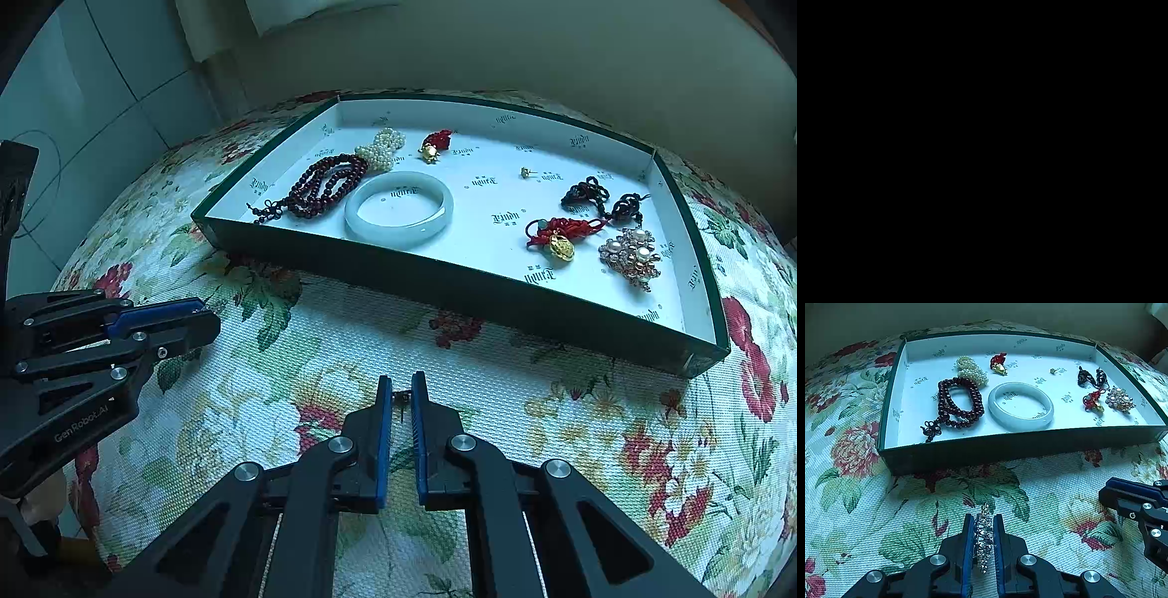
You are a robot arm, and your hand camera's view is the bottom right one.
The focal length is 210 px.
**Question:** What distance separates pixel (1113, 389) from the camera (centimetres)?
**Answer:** Pixel (1113, 389) sits about 24.5 centimetres away.

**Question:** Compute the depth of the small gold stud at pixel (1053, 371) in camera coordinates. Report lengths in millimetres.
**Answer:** 267 millimetres or so.

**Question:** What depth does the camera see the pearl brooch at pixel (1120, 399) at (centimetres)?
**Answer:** The depth is 23.1 centimetres.

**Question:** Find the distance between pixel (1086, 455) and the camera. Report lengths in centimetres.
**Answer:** Somewhere near 18.3 centimetres.

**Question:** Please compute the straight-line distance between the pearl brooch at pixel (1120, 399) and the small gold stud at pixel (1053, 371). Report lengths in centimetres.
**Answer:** Approximately 10.3 centimetres.

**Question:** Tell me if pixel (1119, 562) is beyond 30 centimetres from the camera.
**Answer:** no

